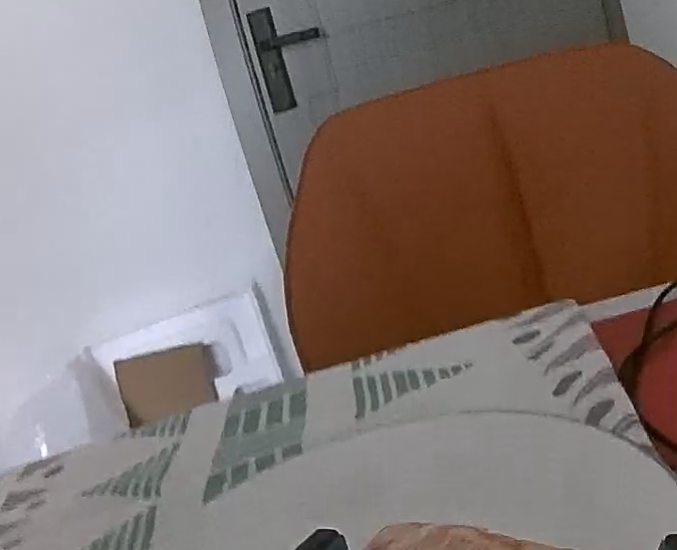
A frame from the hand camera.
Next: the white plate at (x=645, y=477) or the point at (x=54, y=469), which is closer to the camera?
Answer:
The white plate at (x=645, y=477)
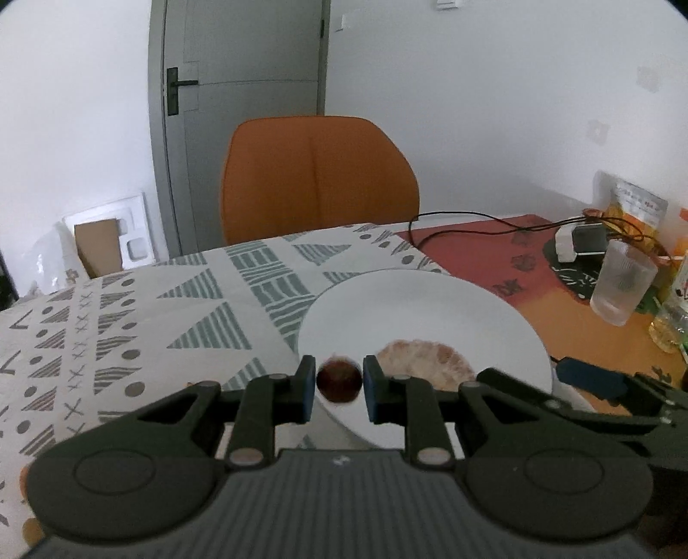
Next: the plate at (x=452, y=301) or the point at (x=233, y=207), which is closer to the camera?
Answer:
The plate at (x=452, y=301)
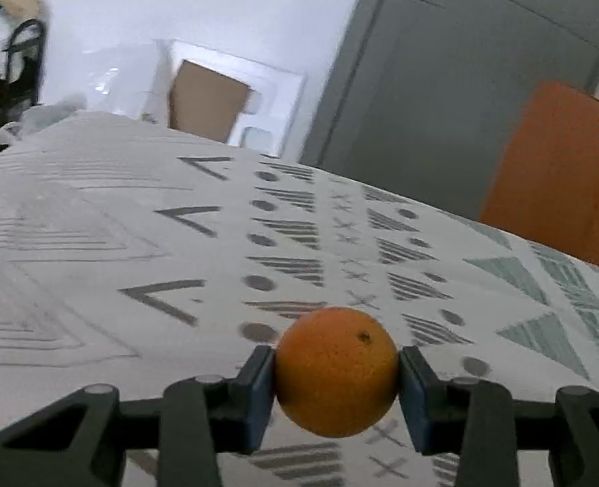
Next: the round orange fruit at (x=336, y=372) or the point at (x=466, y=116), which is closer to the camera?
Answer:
The round orange fruit at (x=336, y=372)
